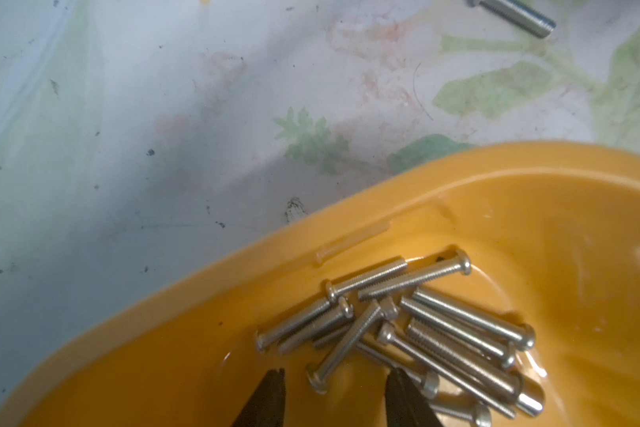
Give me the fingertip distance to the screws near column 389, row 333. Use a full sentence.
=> The distance separating the screws near column 389, row 333 from the fingertips is 2.4 cm.
